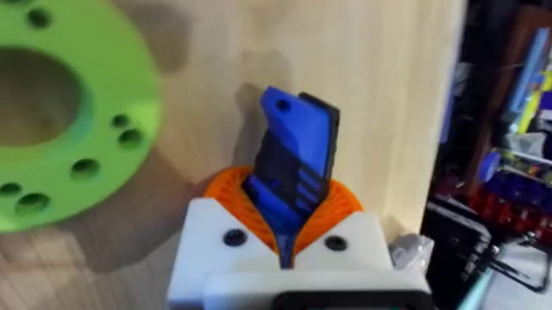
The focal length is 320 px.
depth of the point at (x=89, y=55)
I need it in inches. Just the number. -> 4.1
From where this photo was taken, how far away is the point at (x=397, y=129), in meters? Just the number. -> 0.333
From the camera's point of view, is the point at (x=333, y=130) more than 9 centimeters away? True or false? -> True
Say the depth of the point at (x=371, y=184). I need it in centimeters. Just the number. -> 33.6
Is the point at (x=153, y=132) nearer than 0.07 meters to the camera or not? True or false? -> False
